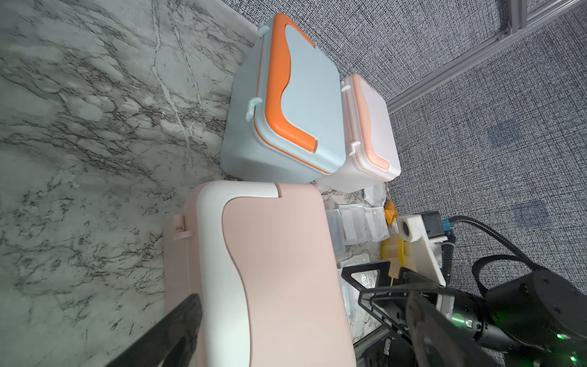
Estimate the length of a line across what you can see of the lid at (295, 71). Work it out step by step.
Actual size ≈ 21.2 cm
Opposite edges: (292, 21), (301, 161)
Apparent size = √((301 − 292)² + (161 − 21)²) = 140 px
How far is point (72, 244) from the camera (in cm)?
20.7
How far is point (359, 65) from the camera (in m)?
0.707
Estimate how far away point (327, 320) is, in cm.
20.2
